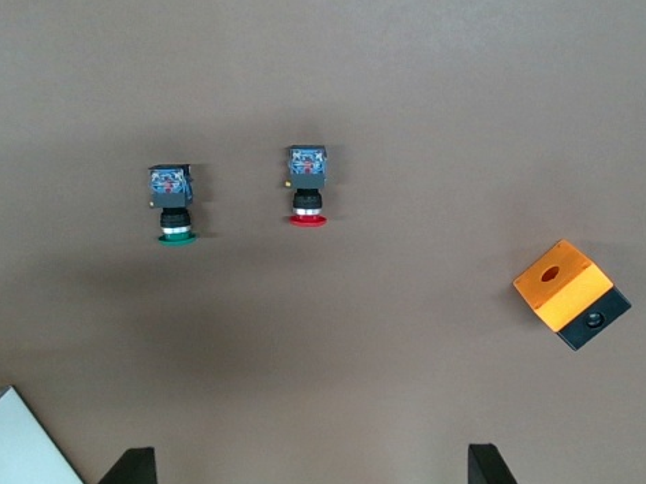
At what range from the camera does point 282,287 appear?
0.585 metres

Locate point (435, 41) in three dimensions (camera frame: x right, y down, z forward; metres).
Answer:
(0.106, -0.188, 0.497)

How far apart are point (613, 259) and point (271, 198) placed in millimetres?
375

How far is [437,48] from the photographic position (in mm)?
500

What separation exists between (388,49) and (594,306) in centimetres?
31.6

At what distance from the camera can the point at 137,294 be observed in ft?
1.944

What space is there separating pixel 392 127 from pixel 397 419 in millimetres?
349

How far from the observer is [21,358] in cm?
62.3

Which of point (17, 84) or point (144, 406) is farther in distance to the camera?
point (144, 406)

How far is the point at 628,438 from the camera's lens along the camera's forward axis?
63.7 cm

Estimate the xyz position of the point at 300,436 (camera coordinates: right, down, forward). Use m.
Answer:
(-0.028, 0.242, 0.650)

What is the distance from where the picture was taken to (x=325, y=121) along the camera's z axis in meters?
0.526

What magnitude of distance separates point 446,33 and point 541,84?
104 mm

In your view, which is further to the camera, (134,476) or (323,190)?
(323,190)

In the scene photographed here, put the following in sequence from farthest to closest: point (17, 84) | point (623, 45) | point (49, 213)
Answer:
point (49, 213) → point (17, 84) → point (623, 45)

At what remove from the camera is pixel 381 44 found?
0.501 meters

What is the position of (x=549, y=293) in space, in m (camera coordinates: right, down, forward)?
(0.223, 0.051, 0.508)

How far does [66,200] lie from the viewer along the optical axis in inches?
22.09

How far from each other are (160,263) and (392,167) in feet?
0.877

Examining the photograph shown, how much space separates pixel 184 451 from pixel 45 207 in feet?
1.100

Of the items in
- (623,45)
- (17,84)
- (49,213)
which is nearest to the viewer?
(623,45)

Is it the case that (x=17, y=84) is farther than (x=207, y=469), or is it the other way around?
(x=207, y=469)

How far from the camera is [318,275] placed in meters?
0.579
